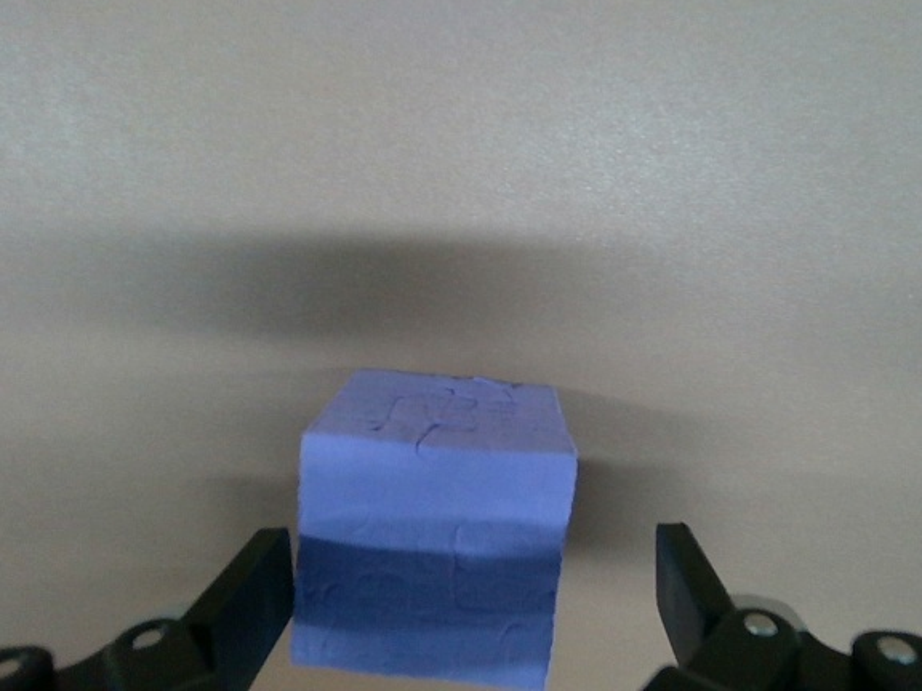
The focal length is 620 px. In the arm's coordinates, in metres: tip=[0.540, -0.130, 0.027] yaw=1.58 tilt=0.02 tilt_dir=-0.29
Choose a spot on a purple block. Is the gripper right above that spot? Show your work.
Purple block: pixel (432, 501)
Spot straight below the gripper: (475, 534)
Error right in the picture ≈ -0.008 m
Error up in the picture ≈ 0.022 m
Picture right, in the arm's axes = (cos(yaw), sin(yaw)) = (cos(1.58), sin(1.58)) = (-0.009, 1.000)
Picture up, in the arm's axes = (-sin(yaw), cos(yaw)) = (-1.000, -0.009)
Move = error right · picture right + error up · picture up = -0.008 · (-0.009, 1.000) + 0.022 · (-1.000, -0.009) = (-0.022, -0.008) m
Goal = tip + move = (0.540, -0.130) + (-0.022, -0.008) = (0.518, -0.138) m
Distance to move = √((-0.022)² + (-0.008)²) = 0.023 m
Lined up (within 0.02 m)? 0.023 ≥ 0.02, so no
